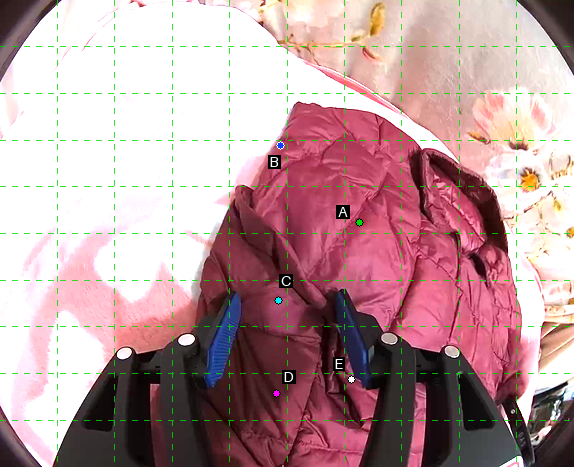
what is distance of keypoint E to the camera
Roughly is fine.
About 4 in
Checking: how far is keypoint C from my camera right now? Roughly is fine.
About 5 in
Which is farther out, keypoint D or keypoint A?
Keypoint A
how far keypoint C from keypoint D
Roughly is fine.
About 2 in
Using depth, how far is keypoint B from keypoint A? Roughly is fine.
About 3 in
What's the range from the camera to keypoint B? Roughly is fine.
About 6 in
